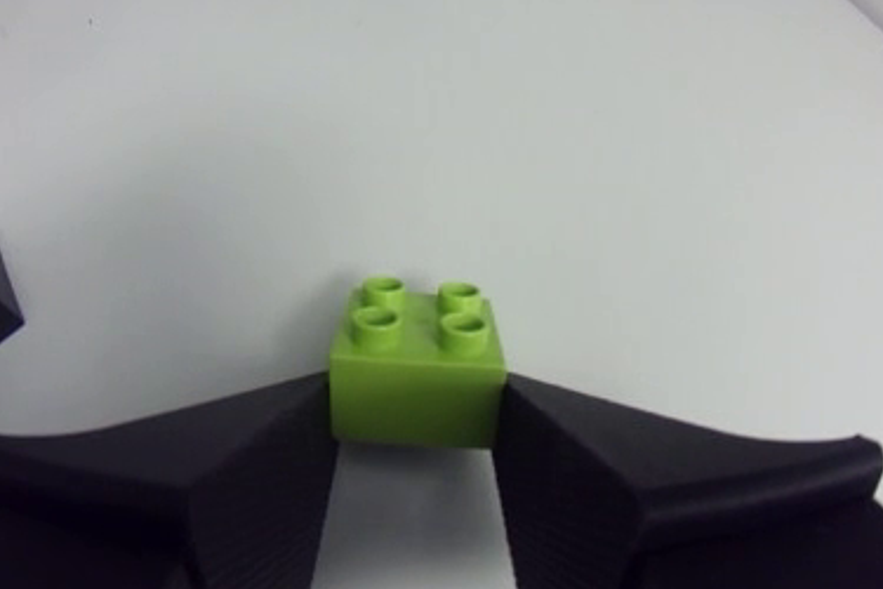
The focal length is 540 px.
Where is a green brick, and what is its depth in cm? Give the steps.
Pixel: (413, 354)
Opposite edges: (330, 357), (504, 368)
Size in pixels = sqrt((504 - 330)^2 + (368 - 357)^2) = 174 px
Actual size: about 3.4 cm
Distance = focal length * actual size / size in pixels = 540 * 3.4 / 174 = 10.6 cm
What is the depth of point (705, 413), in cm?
12.6
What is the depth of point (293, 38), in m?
0.19
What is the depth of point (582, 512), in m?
0.05
